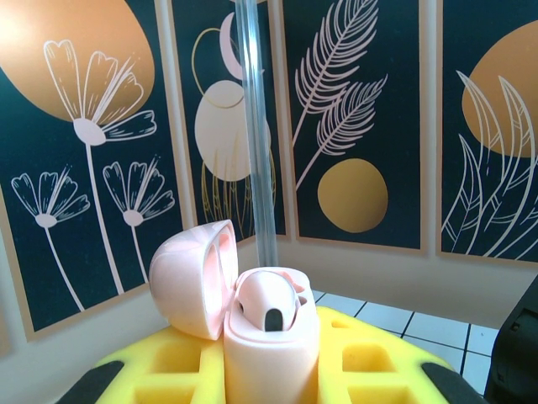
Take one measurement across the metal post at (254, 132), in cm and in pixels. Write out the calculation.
True size ≈ 5.7 cm
Opposite edges: (247, 133), (268, 131)
Size in the image = √((268 − 247)² + (133 − 131)²) = 21 px
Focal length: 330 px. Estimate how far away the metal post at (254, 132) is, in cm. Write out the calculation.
Depth = focal length × true size ÷ size in the image = 330 × 5.7 ÷ 21 = 89.6 cm
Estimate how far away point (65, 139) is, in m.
0.530
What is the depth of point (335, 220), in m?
0.836
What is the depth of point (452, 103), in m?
0.641
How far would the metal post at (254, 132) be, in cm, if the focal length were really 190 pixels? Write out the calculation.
Depth = focal length × true size ÷ size in the image = 190 × 5.7 ÷ 21 = 51.6 cm
